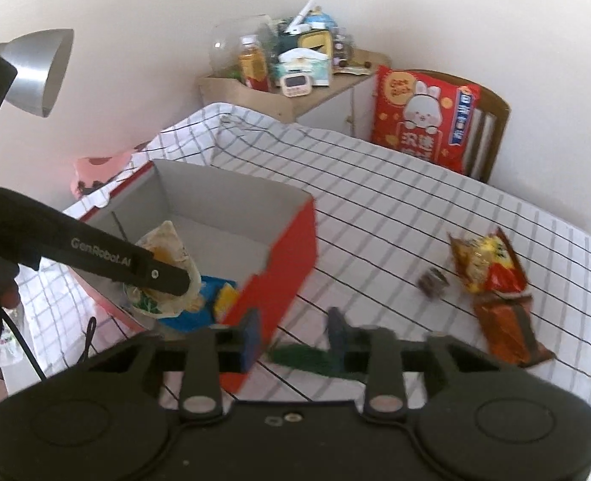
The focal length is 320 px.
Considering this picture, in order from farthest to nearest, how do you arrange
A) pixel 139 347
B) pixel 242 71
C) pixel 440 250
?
1. pixel 242 71
2. pixel 440 250
3. pixel 139 347

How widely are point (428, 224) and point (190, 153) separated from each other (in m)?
0.434

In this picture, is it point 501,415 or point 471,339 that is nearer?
point 501,415

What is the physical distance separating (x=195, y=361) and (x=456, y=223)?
402mm

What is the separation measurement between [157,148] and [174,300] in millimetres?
465

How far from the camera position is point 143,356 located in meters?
0.073

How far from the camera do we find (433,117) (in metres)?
0.785

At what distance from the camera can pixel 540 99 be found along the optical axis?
2.011 feet

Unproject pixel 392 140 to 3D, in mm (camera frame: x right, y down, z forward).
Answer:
(290, -299, 885)

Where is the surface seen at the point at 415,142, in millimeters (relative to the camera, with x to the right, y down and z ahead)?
(347, -284, 847)

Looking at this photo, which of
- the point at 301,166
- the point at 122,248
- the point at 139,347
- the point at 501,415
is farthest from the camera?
the point at 301,166

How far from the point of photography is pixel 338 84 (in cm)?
73.7

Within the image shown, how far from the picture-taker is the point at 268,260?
255mm

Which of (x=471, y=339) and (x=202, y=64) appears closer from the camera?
(x=471, y=339)

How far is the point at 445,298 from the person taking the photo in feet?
1.020

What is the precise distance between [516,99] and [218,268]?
34.65 inches

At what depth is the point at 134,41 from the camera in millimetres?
528

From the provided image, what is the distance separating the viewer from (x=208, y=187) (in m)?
0.388

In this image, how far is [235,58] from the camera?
0.660m

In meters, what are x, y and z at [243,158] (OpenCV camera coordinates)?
(-0.094, -0.147, 0.556)

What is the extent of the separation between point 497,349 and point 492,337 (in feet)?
0.046

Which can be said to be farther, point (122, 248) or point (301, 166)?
point (301, 166)

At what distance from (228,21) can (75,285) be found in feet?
2.173
